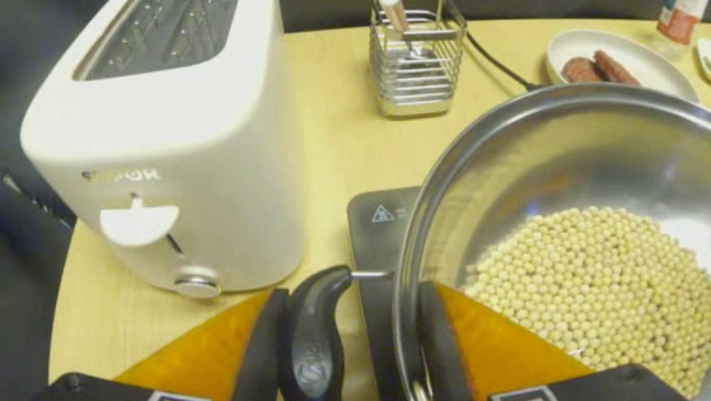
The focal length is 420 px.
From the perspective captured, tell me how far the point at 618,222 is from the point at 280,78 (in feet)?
0.827

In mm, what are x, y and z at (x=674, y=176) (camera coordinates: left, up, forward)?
(-227, 4, 224)

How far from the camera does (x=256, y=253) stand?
0.244m

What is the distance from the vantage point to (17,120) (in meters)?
0.470

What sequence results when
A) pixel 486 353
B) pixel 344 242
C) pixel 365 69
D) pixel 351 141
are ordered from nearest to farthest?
pixel 486 353, pixel 344 242, pixel 351 141, pixel 365 69

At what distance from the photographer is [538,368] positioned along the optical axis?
9.6cm

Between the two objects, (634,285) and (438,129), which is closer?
(634,285)

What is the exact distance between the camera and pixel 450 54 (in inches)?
14.00

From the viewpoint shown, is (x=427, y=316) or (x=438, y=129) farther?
(x=438, y=129)

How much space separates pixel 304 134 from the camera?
1.271ft

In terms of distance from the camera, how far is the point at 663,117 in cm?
20.9

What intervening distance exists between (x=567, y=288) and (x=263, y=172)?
18.9 centimetres

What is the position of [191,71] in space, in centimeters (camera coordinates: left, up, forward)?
(7.9, 6.7, 17.3)

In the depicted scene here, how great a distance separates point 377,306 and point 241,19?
0.684ft

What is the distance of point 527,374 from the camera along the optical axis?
0.094 metres

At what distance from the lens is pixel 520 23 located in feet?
1.648

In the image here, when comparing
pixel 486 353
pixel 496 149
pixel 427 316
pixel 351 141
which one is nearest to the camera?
pixel 486 353

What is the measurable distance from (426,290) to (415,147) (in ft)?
0.809

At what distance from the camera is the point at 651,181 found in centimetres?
23.3

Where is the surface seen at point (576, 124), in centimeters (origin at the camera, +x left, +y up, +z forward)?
(-13.6, 4.6, 21.8)

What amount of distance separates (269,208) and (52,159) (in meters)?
0.117

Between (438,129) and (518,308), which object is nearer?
(518,308)

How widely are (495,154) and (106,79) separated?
8.25 inches
